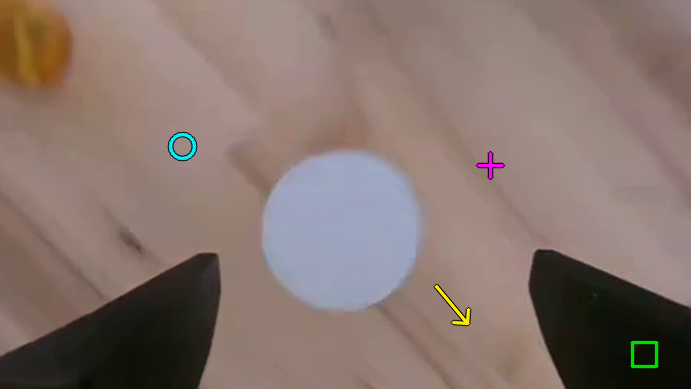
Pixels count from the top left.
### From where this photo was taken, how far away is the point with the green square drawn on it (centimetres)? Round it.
8

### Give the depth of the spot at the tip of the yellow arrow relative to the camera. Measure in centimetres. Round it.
21

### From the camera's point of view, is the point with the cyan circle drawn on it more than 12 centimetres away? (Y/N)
Y.

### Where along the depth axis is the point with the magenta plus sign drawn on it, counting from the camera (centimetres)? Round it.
21

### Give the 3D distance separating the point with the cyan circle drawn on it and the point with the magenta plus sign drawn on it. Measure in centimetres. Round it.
13

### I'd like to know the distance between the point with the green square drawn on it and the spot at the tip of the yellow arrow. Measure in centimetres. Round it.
14

